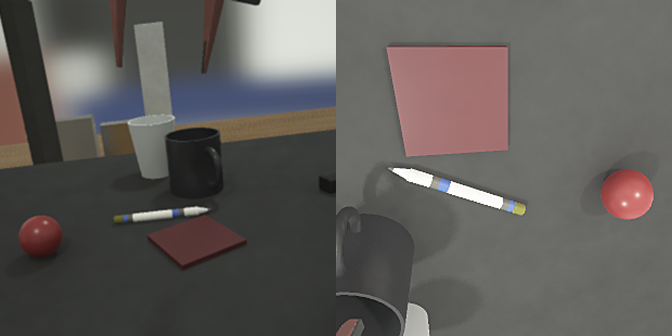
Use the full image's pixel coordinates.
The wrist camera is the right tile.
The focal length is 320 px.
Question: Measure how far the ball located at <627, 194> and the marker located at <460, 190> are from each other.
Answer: Roughly 16.3 cm.

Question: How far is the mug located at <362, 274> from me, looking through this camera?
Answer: Roughly 26.0 cm.

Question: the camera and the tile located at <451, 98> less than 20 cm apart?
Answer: no

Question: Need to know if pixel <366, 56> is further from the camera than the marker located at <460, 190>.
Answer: no

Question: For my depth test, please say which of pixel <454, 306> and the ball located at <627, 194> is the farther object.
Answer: The farther one is pixel <454, 306>.

